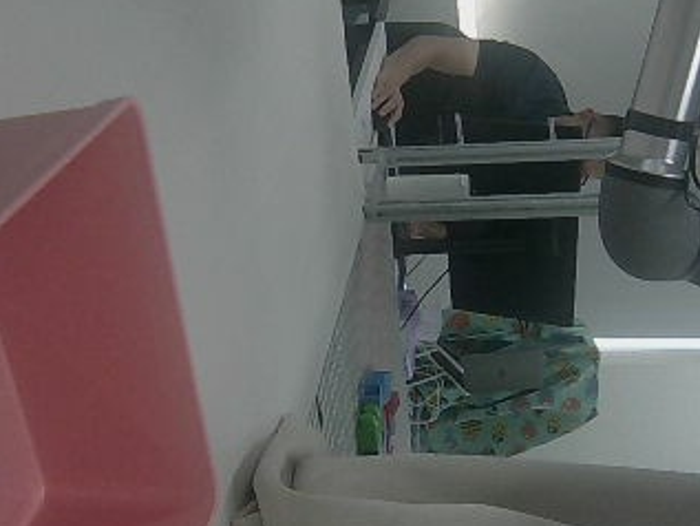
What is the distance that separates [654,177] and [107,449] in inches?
30.68

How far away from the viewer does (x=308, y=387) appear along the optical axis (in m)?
1.272

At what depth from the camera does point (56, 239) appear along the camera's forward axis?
503mm

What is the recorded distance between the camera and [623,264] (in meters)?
1.217

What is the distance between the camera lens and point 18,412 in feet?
1.808

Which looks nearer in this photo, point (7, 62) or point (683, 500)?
point (7, 62)

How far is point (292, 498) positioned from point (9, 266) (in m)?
0.456

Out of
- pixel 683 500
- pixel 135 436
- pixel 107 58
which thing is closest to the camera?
pixel 135 436

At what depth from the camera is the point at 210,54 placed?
3.008 ft

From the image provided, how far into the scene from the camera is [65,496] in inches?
22.64

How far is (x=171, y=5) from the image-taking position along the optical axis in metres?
0.821

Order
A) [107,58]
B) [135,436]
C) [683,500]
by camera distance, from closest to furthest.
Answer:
[135,436] < [107,58] < [683,500]

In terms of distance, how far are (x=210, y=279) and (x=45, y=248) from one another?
0.395 meters

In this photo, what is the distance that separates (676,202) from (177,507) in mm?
776

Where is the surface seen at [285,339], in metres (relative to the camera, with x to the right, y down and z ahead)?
(-0.074, 0.088, 1.173)

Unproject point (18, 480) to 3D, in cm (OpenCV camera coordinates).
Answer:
(-18.0, 11.8, 54.9)

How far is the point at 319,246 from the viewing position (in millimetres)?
1371

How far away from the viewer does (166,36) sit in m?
0.808

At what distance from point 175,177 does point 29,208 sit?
0.321 metres

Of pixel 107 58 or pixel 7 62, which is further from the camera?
pixel 107 58

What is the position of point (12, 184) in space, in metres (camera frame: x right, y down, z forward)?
(-0.123, -0.028, 0.373)

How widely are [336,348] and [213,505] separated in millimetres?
919
